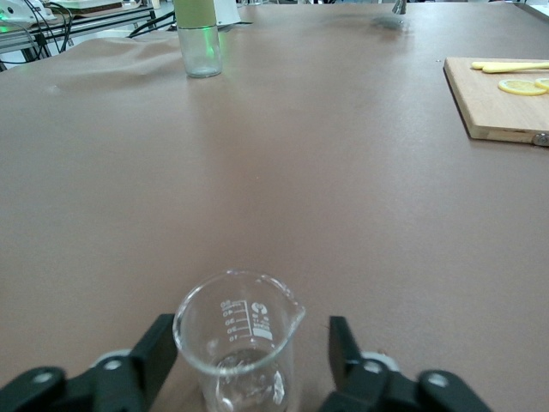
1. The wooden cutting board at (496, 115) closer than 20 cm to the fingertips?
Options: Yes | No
No
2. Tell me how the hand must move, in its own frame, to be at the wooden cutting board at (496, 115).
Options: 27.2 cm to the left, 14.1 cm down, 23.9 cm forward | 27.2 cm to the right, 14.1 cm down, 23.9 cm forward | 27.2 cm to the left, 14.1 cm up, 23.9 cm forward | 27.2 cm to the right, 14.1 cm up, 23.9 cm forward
27.2 cm to the right, 14.1 cm up, 23.9 cm forward
